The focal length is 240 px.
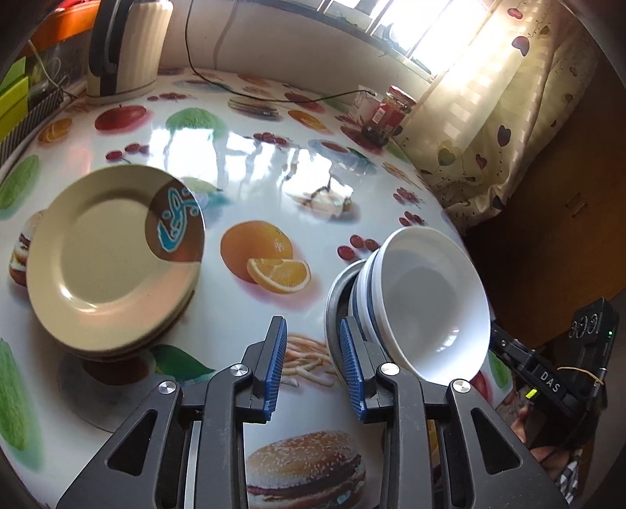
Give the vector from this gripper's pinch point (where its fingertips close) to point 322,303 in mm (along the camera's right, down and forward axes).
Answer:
(10, -1, 70)

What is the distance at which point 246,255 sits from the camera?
0.194 metres

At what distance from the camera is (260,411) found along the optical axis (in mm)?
66

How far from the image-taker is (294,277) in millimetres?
203

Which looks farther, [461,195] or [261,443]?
[461,195]

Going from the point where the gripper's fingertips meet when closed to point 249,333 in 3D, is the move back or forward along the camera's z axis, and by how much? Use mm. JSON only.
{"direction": "forward", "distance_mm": 32}

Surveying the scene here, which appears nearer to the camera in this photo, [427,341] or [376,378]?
[376,378]

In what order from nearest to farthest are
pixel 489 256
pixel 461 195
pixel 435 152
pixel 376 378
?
pixel 376 378 → pixel 435 152 → pixel 461 195 → pixel 489 256

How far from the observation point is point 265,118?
1.095 feet

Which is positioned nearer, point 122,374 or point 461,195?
point 122,374

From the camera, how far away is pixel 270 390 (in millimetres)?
75

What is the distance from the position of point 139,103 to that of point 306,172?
0.301m

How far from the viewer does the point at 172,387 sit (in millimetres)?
65

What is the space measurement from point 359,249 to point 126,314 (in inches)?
8.70

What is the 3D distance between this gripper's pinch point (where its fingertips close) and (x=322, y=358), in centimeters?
5.9

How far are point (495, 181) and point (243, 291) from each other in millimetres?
758

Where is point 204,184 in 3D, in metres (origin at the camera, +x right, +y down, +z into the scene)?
(-0.106, -0.077, 0.213)

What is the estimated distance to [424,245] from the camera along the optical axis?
0.158 meters

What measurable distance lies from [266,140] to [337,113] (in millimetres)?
293

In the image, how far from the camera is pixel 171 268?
0.434ft

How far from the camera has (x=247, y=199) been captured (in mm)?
226

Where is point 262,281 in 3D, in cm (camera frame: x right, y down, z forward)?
(-3.9, 1.5, 18.8)

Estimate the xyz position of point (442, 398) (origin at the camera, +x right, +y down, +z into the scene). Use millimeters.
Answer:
(45, 46, 64)

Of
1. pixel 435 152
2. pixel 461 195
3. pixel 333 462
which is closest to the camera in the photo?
pixel 333 462

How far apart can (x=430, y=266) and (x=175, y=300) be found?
0.172 m

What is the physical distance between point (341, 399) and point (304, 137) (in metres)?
0.354

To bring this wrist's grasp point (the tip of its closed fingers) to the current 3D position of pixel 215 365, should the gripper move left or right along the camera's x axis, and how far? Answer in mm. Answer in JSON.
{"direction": "left", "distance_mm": 63}
